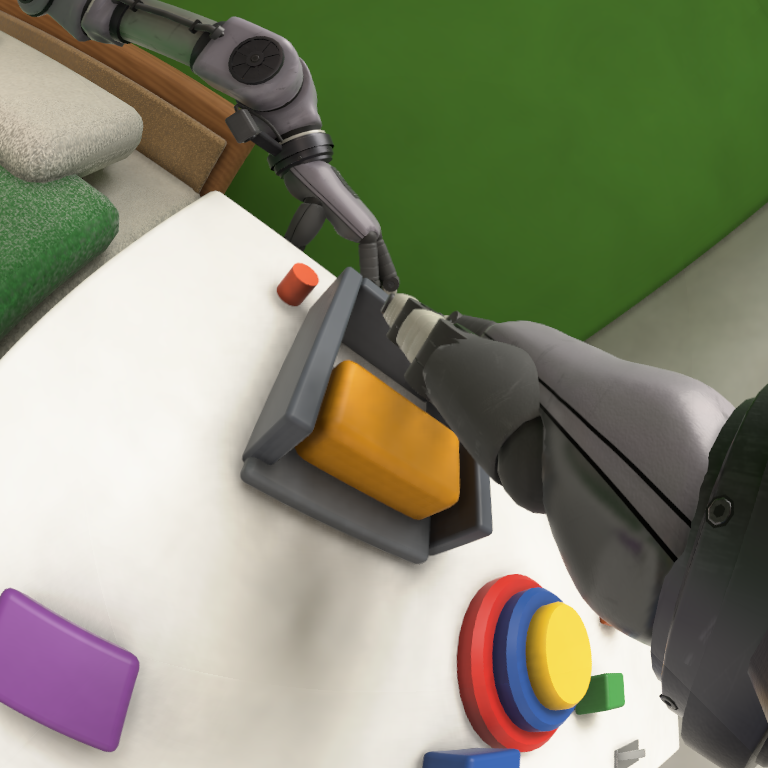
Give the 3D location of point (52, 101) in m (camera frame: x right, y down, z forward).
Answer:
(-0.584, -0.497, 0.380)

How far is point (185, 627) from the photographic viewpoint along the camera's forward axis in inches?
4.72

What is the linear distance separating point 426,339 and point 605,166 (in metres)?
1.221

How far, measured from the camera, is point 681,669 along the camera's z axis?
2.9 cm

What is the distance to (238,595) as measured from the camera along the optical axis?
14.3 centimetres

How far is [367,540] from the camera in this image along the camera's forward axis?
199 mm

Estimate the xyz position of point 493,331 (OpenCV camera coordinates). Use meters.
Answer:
(0.034, -0.016, 0.116)

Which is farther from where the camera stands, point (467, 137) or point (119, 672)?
point (467, 137)

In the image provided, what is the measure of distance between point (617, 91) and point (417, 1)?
1.999 ft

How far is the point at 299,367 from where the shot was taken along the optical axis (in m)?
0.184

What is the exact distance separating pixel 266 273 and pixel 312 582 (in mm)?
210

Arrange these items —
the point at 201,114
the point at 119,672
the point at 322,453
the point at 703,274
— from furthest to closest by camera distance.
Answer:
the point at 703,274 > the point at 201,114 > the point at 322,453 > the point at 119,672

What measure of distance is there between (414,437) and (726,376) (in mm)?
1094

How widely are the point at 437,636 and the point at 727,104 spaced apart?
60.50 inches

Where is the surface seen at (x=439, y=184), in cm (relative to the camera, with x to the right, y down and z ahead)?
(16.5, -59.2, 105.4)

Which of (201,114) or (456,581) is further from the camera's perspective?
(201,114)

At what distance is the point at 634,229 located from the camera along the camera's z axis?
103.4cm

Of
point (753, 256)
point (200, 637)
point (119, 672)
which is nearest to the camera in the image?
point (119, 672)

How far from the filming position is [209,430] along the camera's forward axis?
17.8cm

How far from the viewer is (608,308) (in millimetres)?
1246

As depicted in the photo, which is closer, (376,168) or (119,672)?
(119,672)

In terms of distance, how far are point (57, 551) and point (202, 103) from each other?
974 millimetres

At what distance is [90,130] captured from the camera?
435 mm
